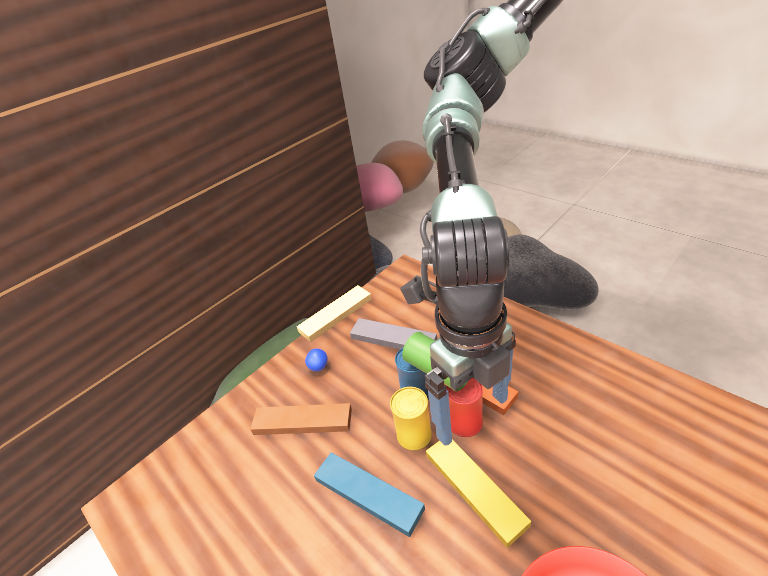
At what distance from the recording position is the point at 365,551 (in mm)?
638

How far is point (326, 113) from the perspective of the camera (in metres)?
1.651

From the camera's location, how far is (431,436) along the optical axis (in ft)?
2.477

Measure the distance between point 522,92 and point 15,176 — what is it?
313.1 centimetres

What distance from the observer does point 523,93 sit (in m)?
3.328

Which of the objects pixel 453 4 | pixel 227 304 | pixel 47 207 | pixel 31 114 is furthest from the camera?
pixel 453 4

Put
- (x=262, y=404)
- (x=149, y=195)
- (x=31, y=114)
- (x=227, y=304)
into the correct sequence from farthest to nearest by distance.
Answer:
(x=227, y=304), (x=149, y=195), (x=31, y=114), (x=262, y=404)

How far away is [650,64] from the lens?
8.861 ft

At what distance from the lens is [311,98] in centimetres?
158.1

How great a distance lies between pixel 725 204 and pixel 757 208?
13.8cm

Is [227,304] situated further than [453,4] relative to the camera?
No

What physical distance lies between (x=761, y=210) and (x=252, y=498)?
9.157 ft

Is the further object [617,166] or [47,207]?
[617,166]

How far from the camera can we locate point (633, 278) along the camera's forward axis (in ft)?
6.957

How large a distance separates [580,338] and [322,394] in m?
0.491

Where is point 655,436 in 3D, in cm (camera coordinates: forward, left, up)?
(70.7, -41.3, -22.6)

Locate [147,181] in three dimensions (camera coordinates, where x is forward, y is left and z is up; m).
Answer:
(1.285, 0.654, 0.295)

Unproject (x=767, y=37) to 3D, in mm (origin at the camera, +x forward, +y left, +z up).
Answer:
(2301, -1898, 1240)

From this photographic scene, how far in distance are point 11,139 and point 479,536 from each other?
4.068 feet

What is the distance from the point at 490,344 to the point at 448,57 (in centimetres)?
35.2

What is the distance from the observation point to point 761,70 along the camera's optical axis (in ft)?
7.822

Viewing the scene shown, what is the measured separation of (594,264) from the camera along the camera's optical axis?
2.229 meters
